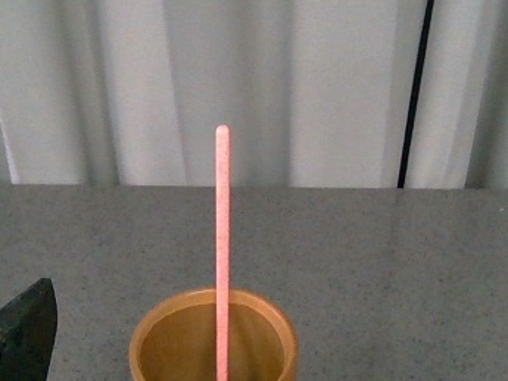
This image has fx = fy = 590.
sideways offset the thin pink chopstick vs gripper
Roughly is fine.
16 millimetres to the left.
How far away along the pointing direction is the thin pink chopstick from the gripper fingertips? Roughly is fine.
It's 188 millimetres.
